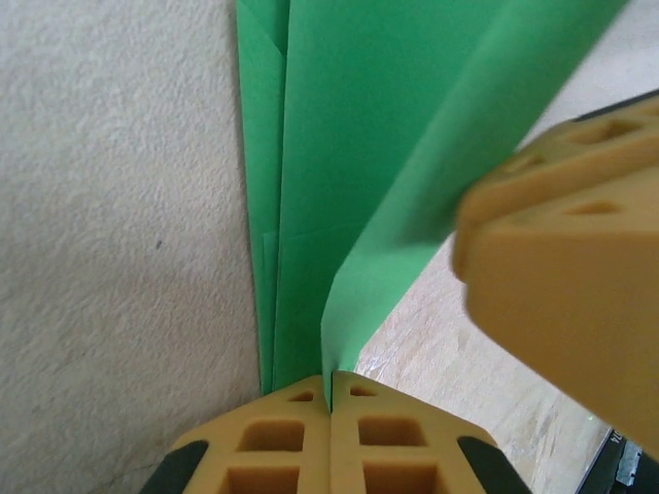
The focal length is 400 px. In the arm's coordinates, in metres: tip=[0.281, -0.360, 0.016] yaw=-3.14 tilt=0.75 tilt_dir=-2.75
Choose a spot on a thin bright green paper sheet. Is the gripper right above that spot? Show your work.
Thin bright green paper sheet: at (361, 154)
Going straight down, the gripper lands at: (324, 387)
Error right in the image ≈ -0.002 m
Error up in the image ≈ 0.054 m
Image right, in the arm's axes = (cos(yaw), sin(yaw)) = (cos(-3.14), sin(-3.14)) = (-1.000, -0.002)
Image up, in the arm's axes = (-sin(yaw), cos(yaw)) = (0.002, -1.000)
Move = error right × image right + error up × image up = -0.002 × (-1.000, -0.002) + 0.054 × (0.002, -1.000) = (0.002, -0.054) m
Goal = tip + move = (0.281, -0.360) + (0.002, -0.054) = (0.283, -0.414) m
Length of the move = √(0.002² + (-0.054)²) = 0.054 m
Lined up (within 0.02 m)? 0.054 ≥ 0.02, so no
